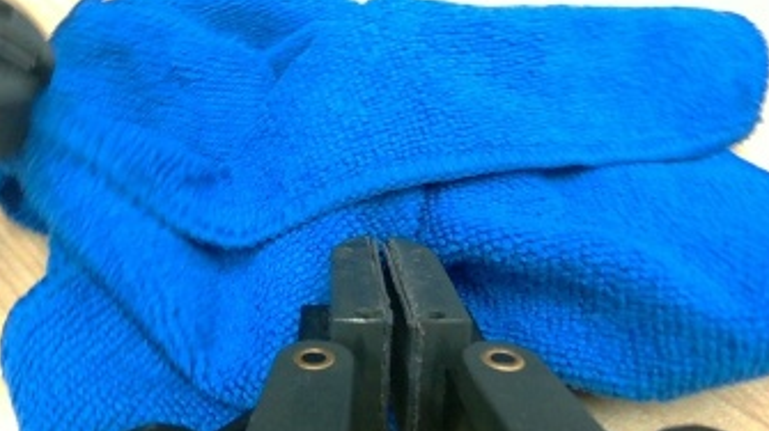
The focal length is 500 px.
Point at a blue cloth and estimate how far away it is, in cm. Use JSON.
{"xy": [276, 118], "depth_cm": 10.6}
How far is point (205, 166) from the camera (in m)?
0.10
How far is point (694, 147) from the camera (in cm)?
11.0
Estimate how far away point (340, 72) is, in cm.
12.0
